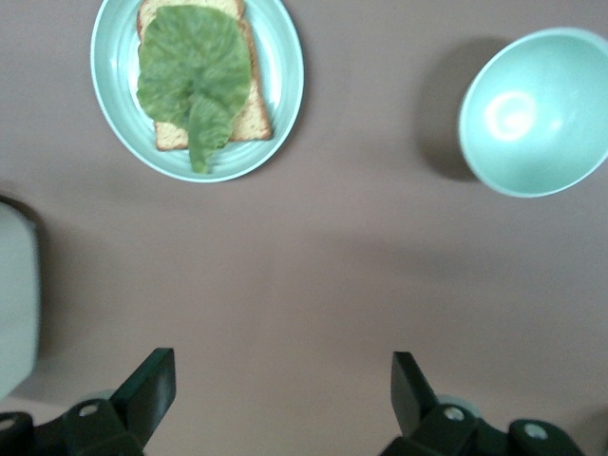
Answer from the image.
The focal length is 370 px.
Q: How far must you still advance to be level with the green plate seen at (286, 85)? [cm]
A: 20.5
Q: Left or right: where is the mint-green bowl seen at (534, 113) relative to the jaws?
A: right
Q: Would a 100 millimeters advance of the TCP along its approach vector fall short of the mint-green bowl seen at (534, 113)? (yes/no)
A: Yes.
